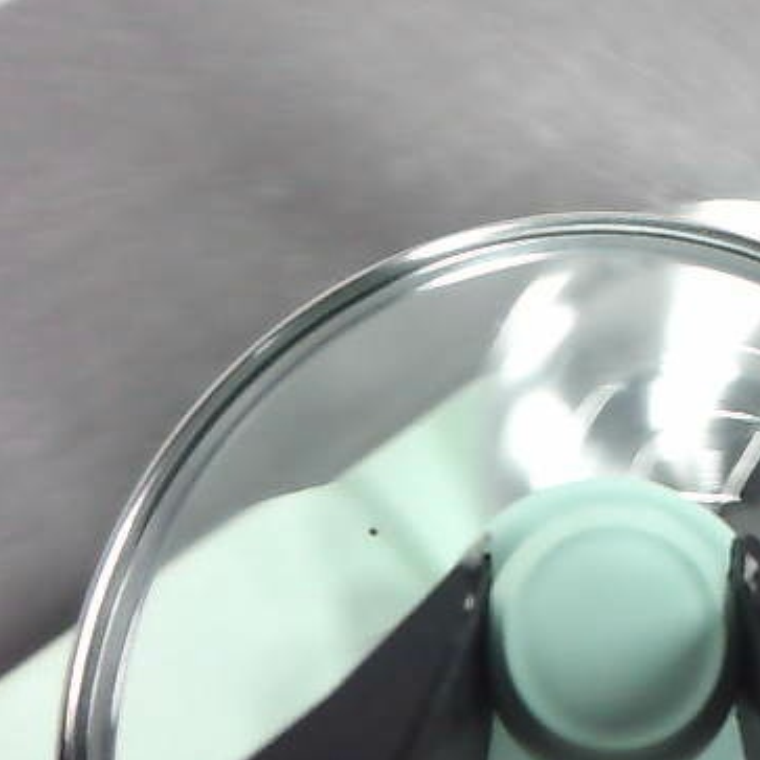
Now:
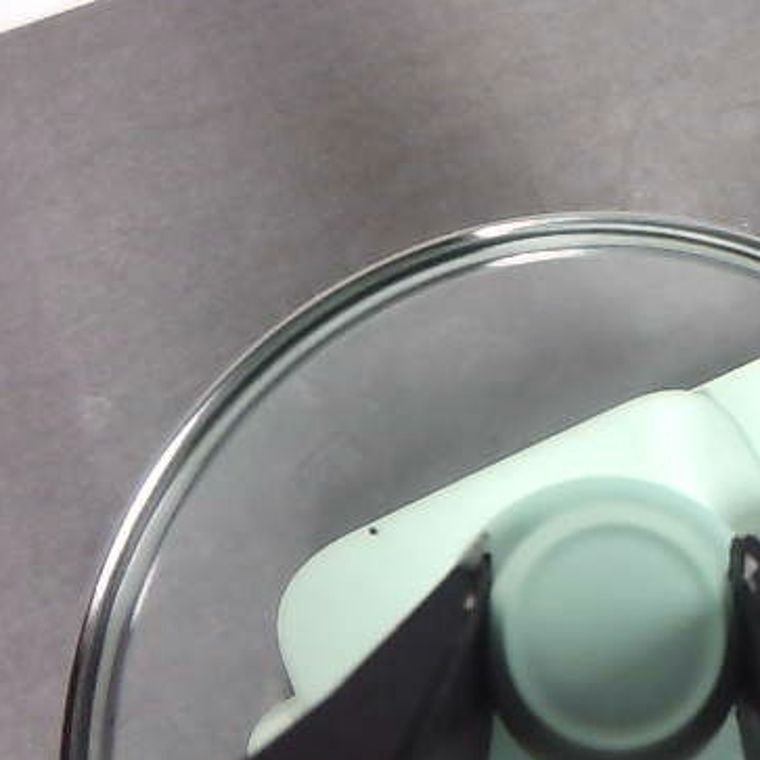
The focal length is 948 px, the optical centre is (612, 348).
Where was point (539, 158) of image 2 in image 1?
[179, 252]
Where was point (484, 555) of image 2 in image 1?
on the gripper
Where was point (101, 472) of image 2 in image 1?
out of view
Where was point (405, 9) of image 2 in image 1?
[9, 118]
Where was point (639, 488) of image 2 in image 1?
moved
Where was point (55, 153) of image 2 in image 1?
out of view
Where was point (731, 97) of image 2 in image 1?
[386, 147]
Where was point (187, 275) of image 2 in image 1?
out of view
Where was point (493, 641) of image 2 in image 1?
on the gripper
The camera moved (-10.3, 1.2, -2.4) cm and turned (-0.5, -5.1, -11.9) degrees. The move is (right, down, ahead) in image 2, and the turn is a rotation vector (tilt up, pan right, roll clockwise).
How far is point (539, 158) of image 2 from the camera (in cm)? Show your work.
Match in image 1: (179, 252)
Lens distortion: small
With the camera's turn undone = (179, 252) rotated by (0.5, 5.1, 11.9) degrees = (305, 171)
Shift in x = 305 − 539 = -234 px
Pixels from centre = 305 − 612 = -307 px
Depth = (focal length × move right − pixels from centre × move ahead) / shift = (948 × (-10.3) − (-307) × (-2.4)) / (-234) = (-9764.4 − 736.8) / (-234) = -10501.2 / (-234) = 44.9 cm
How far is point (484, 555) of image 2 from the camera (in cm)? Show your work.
Match in image 1: it moves with the camera, so can't triangulate
Depth by eye ≈ 11.5 cm
